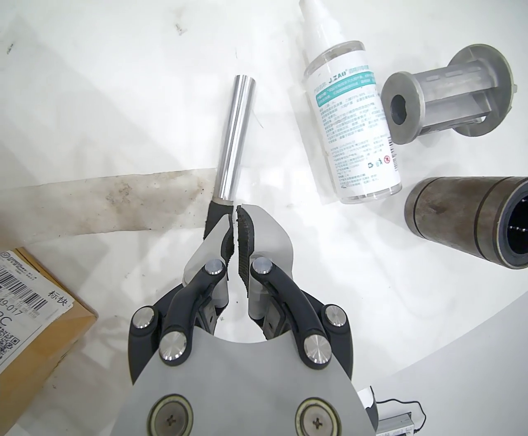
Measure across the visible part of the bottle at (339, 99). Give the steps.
Actual size ≈ 4.0 cm
Opposite edges: (311, 108), (376, 88)
Size in the image = √((376 - 311)² + (108 - 88)²) = 68 px
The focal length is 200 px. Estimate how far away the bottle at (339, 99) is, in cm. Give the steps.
Distance from the camera = focal length × actual size / size in the image = 200 × 4.0 / 68 = 11.8 cm
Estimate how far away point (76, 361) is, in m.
0.185
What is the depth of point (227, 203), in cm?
15.7
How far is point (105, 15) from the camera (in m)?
0.146
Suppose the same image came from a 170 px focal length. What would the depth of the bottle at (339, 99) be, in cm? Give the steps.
Distance from the camera = focal length × actual size / size in the image = 170 × 4.0 / 68 = 10.0 cm
